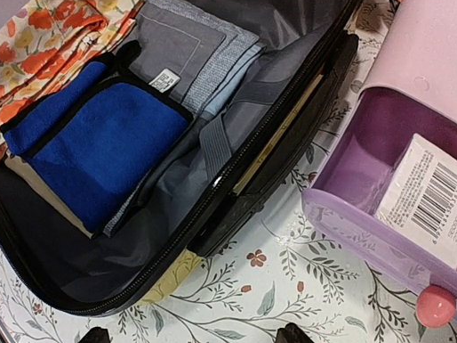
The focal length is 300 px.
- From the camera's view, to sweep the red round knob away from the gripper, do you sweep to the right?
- yes
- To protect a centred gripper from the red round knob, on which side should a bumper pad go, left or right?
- right
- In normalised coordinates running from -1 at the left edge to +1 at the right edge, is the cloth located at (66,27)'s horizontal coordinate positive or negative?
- negative
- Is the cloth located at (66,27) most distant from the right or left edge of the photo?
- right
